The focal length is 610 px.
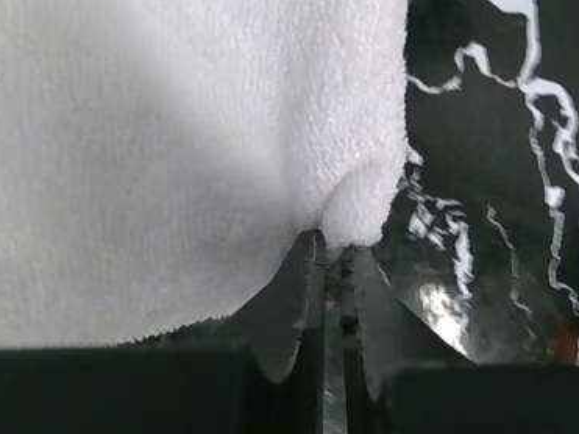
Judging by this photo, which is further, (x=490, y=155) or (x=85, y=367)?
(x=490, y=155)

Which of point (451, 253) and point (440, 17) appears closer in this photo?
point (440, 17)

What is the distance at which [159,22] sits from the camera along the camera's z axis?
127 mm

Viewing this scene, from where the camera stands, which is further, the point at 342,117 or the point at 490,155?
the point at 490,155

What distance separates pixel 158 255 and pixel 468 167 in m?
0.092

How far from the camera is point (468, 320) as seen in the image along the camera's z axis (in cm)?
19.5

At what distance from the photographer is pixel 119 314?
0.144 metres

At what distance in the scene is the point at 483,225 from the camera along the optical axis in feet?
0.606

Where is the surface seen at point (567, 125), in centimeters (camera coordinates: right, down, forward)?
(8.9, -2.9, 18.7)

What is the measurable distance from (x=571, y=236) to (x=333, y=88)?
4.66 inches

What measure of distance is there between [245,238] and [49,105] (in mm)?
52

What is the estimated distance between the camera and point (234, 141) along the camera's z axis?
14.0 cm

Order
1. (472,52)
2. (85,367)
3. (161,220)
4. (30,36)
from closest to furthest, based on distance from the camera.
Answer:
1. (85,367)
2. (30,36)
3. (161,220)
4. (472,52)

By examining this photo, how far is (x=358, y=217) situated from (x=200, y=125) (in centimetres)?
4.1

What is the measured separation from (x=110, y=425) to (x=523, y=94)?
0.560ft

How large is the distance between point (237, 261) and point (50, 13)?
0.219ft

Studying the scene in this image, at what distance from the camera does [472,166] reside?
17.6 cm

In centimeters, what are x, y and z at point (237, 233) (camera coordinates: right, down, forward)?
(-1.2, 0.4, 14.6)

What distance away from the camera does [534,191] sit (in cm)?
19.0

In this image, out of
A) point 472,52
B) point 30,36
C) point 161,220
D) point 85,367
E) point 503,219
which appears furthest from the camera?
point 503,219

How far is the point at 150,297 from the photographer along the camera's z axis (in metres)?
0.145

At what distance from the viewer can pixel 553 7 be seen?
6.74 inches

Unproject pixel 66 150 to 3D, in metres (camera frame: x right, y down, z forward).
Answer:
(-0.045, -0.014, 0.128)
